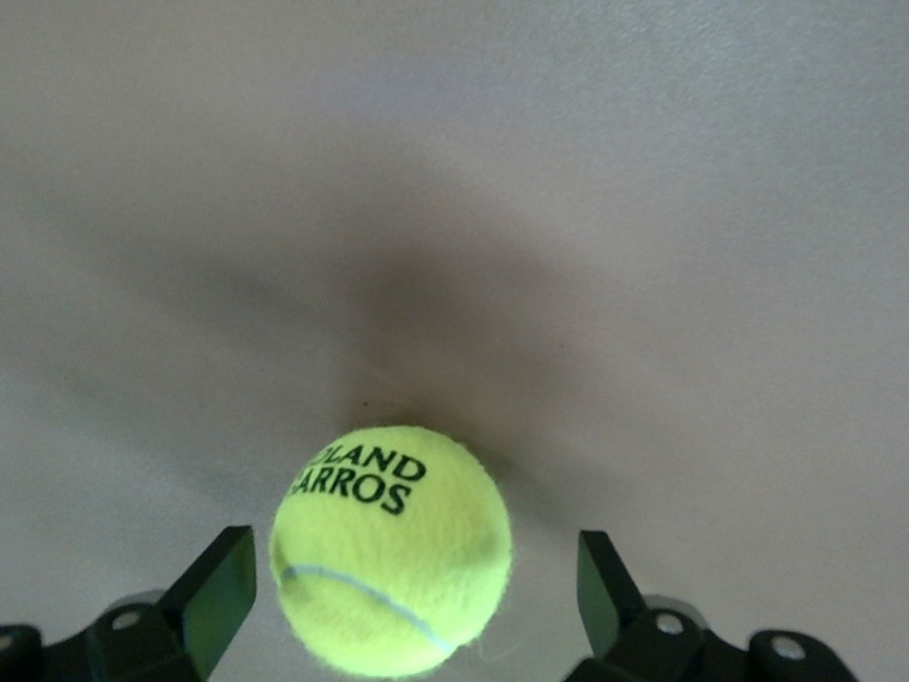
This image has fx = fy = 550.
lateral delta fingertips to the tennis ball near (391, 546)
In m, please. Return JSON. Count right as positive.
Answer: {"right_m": -0.005}
